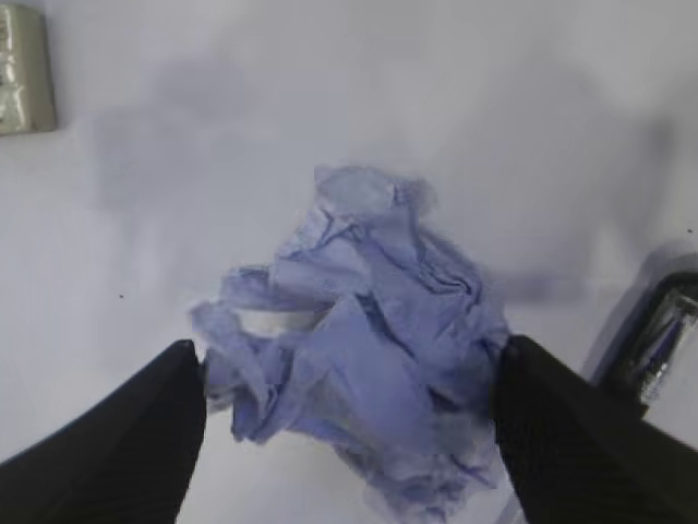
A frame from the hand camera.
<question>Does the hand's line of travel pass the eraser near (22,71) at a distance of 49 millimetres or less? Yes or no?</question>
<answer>no</answer>
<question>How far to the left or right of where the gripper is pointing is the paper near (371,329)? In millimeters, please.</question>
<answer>5 millimetres right</answer>
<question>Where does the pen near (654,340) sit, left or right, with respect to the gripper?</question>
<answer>right</answer>
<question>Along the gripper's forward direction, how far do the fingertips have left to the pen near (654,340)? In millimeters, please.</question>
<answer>about 16 millimetres</answer>
